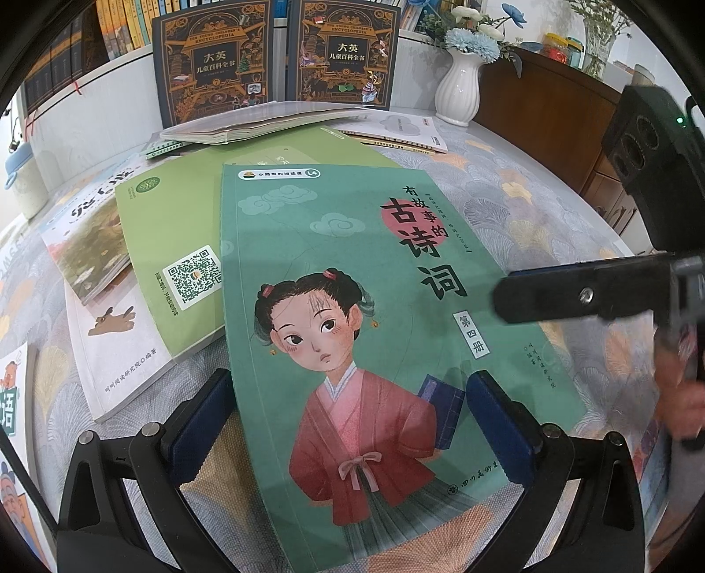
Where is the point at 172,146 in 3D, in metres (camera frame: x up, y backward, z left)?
(0.157, -0.210, 0.189)

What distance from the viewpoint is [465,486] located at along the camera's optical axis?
0.083m

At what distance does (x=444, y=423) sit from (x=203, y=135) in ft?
0.881

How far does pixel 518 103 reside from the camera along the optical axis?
1.311 feet

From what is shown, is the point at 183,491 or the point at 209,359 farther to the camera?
the point at 209,359

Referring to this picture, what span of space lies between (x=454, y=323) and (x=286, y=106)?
1.144ft

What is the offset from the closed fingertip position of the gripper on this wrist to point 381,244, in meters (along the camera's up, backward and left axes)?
(0.063, -0.021, -0.019)

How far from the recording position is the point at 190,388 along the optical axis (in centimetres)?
10.0

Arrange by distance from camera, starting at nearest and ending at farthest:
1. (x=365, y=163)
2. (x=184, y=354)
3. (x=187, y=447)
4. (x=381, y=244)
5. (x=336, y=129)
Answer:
1. (x=187, y=447)
2. (x=184, y=354)
3. (x=381, y=244)
4. (x=365, y=163)
5. (x=336, y=129)

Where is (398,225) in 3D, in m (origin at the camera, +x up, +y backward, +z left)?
(0.043, -0.164, -0.031)

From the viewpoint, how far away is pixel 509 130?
453 millimetres

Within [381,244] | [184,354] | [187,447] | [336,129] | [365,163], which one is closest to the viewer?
[187,447]

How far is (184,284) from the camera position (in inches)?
4.48

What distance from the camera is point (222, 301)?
0.358 ft

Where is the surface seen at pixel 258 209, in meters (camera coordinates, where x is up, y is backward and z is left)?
(0.049, -0.143, 0.052)

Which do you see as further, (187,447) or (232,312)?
(232,312)

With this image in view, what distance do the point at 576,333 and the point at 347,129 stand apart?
1.005 feet

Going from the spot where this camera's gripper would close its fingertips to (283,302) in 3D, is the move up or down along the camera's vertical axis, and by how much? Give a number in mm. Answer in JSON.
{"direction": "up", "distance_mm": 31}

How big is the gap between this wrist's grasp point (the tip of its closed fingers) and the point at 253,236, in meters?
0.082

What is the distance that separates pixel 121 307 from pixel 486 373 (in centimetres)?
19.3

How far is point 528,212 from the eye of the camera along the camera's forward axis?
0.224 m

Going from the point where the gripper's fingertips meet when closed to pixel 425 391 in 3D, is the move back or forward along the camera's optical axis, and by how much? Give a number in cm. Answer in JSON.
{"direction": "back", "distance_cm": 2.3}

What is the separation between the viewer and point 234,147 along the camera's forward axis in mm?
193

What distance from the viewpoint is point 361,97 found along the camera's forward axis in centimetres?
40.5

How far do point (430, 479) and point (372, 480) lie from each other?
2.4cm

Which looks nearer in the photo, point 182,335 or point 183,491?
point 183,491

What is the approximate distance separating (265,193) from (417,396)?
0.140 metres
